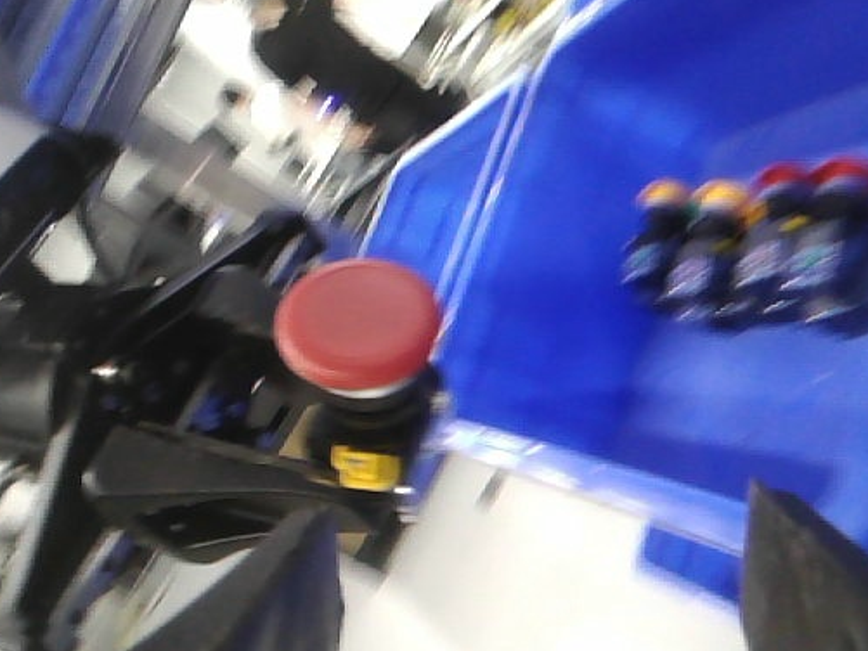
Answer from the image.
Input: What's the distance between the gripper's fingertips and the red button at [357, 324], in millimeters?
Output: roughly 98 millimeters
